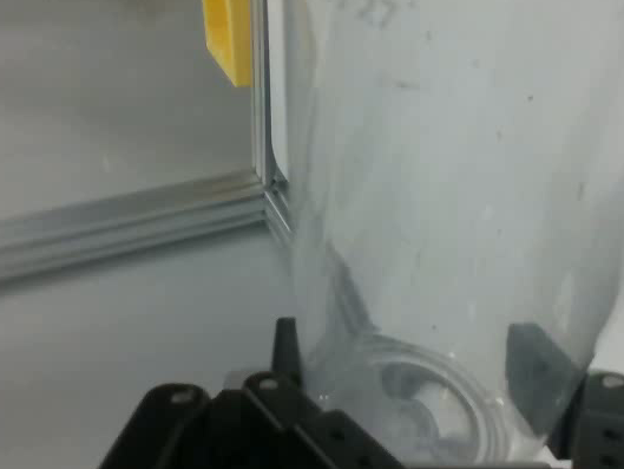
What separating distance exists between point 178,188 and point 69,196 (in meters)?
0.19

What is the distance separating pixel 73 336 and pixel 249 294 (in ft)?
0.70

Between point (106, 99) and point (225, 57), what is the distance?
1.286ft

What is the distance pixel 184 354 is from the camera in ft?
2.67

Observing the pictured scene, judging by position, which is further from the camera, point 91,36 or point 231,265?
point 91,36

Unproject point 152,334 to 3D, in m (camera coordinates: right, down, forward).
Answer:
(-0.187, 0.118, 0.836)

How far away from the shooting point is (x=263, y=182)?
0.98 meters

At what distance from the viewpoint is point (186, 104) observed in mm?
1245

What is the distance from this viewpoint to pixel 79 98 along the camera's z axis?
1246mm

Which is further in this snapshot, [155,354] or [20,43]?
[20,43]

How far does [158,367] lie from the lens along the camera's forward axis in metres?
0.80

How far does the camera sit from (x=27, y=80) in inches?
50.53

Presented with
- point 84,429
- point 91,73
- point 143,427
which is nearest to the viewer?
point 143,427

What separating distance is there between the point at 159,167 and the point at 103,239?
0.23 m

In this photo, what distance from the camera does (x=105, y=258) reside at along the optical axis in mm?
927

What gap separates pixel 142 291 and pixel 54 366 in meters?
0.14

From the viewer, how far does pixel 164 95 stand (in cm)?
126.6

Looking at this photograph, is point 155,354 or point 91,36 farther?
point 91,36

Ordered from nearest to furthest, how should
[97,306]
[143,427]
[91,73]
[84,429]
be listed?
[143,427] → [84,429] → [97,306] → [91,73]

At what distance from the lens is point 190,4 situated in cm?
154.2

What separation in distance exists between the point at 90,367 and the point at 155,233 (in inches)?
8.40

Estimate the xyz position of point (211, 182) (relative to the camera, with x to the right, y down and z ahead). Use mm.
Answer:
(-139, -72, 980)

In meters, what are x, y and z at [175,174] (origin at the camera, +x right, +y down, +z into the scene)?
(-0.212, -0.093, 1.097)
